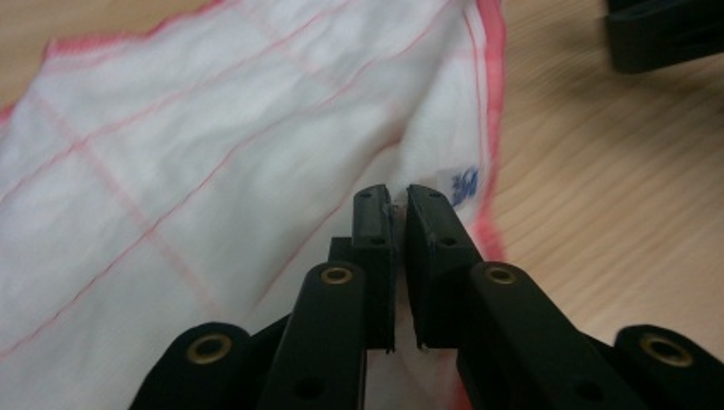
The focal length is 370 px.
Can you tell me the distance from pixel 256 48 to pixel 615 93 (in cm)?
17.4

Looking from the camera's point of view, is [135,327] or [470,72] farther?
[470,72]

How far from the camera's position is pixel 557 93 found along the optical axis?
176 millimetres

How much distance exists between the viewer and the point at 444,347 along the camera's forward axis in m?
0.079

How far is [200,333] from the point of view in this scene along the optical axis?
0.062 m

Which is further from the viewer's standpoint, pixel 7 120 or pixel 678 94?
pixel 678 94

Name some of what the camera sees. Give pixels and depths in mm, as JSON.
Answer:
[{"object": "white red-edged cloth", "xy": [212, 161], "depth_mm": 144}]

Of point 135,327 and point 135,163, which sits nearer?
point 135,327

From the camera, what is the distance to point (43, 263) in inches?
4.77

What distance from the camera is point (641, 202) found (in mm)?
151

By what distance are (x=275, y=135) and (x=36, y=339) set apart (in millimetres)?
99

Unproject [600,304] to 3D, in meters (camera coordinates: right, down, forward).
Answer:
(0.084, 0.035, 0.130)

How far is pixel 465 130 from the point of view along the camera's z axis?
0.474 ft

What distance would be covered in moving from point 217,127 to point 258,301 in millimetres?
75

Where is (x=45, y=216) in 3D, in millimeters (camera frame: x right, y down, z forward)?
(-111, 4, 128)

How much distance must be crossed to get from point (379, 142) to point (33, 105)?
5.52 inches

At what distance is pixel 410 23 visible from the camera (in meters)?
0.189

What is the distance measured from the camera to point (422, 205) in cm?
9.3
